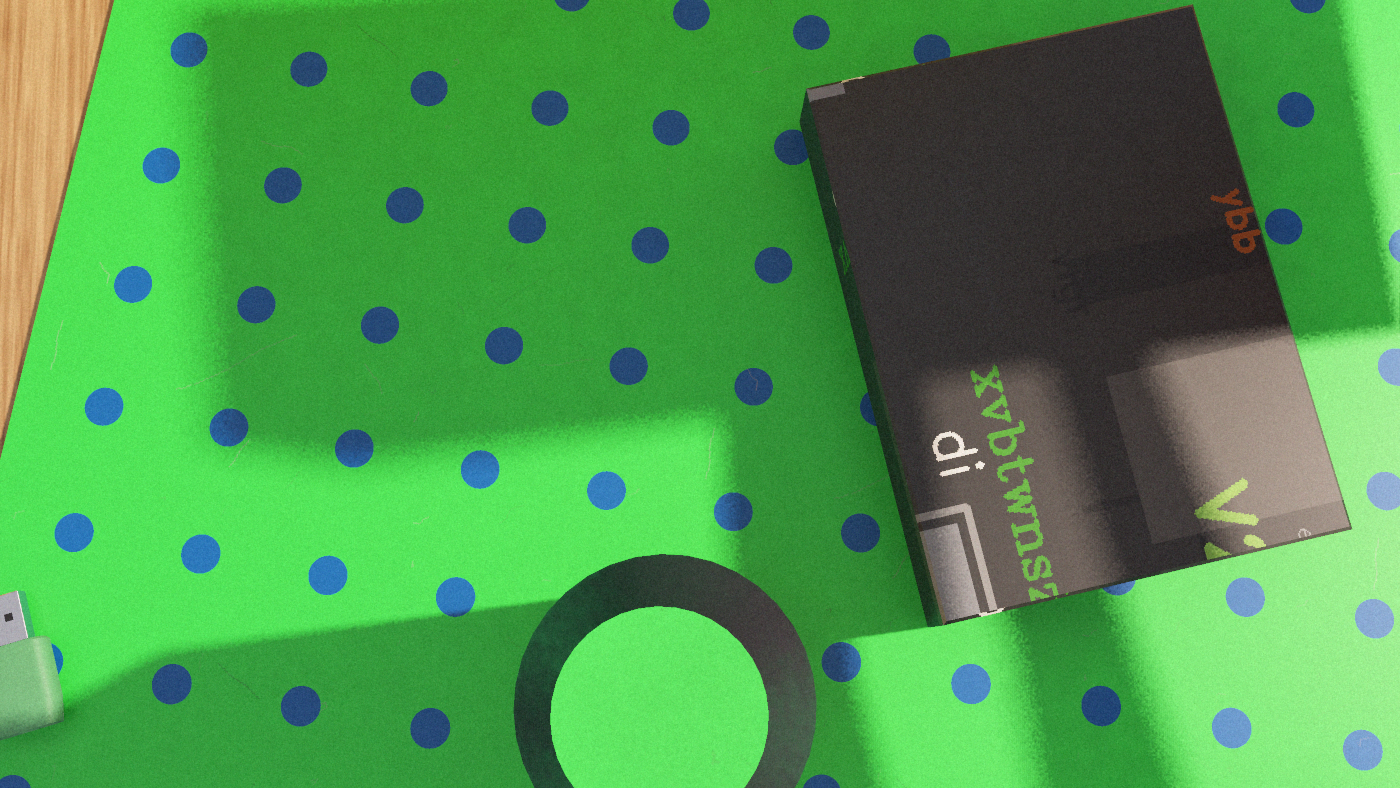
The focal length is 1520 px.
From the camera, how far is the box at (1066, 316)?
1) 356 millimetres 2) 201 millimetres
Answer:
1) 356 millimetres
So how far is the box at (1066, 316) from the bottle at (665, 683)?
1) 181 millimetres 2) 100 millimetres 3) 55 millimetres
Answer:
1) 181 millimetres
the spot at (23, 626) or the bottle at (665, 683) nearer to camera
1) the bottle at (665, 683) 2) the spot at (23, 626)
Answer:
1) the bottle at (665, 683)
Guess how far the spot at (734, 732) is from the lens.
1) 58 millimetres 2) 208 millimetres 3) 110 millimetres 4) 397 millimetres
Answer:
2) 208 millimetres
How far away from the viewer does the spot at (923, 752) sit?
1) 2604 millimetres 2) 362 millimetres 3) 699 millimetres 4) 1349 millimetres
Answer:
2) 362 millimetres
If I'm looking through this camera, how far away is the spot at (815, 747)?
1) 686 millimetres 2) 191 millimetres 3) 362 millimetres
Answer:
3) 362 millimetres
